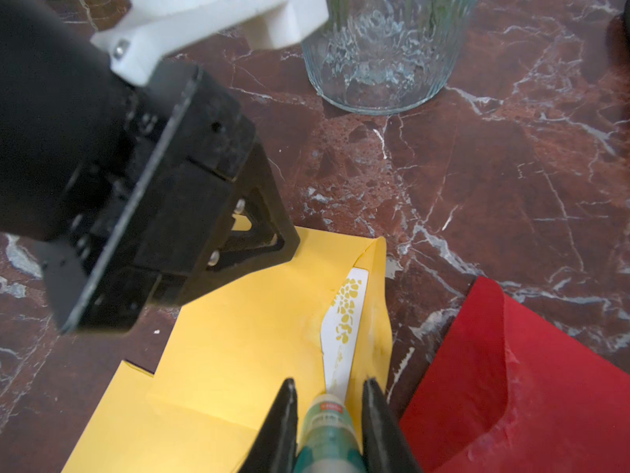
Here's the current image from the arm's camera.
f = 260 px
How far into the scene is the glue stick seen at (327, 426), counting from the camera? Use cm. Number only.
7.1
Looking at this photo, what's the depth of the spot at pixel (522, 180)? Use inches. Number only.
6.8
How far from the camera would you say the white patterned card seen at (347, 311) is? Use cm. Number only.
15.3
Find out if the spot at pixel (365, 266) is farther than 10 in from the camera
no
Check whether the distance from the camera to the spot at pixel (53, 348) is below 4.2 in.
no
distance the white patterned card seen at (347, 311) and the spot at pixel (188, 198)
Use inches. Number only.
4.3
